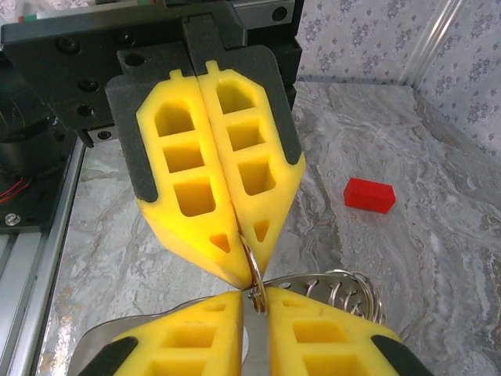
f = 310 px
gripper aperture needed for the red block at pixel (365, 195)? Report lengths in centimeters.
~3.9cm
